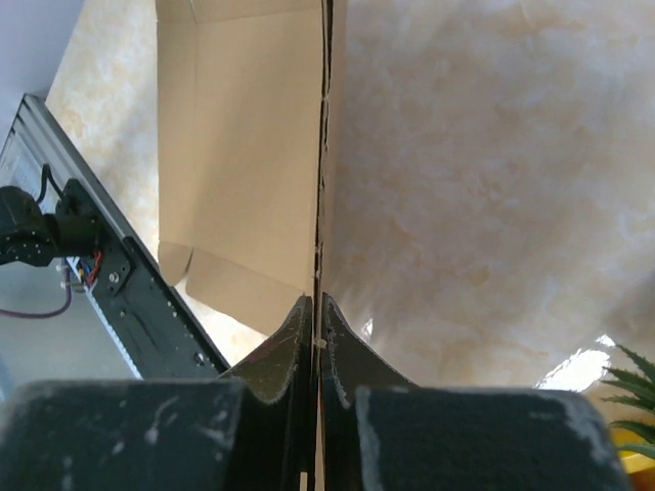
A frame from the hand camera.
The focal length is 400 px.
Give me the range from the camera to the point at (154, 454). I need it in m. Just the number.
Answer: 0.030
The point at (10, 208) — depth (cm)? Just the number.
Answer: 47.4
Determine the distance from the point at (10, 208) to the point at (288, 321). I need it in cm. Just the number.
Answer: 51.9
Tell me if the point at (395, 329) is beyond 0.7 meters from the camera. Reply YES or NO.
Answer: NO.
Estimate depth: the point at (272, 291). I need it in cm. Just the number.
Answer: 42.2
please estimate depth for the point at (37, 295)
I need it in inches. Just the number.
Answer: 26.9
